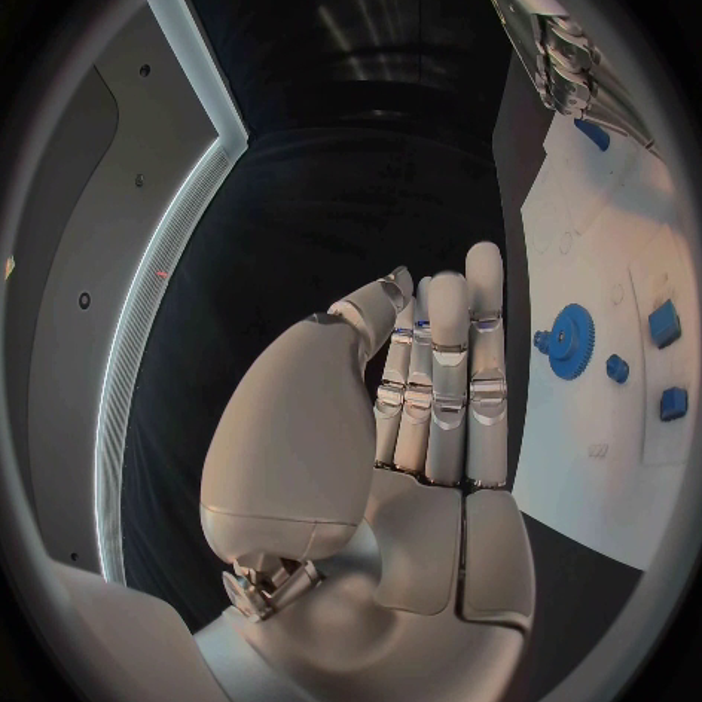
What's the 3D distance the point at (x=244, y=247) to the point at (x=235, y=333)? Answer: approx. 14.5 in
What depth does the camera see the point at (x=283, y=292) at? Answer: approx. 29.3 in
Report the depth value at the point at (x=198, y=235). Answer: approx. 40.9 in
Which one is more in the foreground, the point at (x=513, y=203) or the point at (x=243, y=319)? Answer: the point at (x=513, y=203)
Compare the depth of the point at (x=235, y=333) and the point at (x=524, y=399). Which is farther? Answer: the point at (x=235, y=333)
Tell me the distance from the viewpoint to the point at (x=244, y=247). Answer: approx. 34.1 in
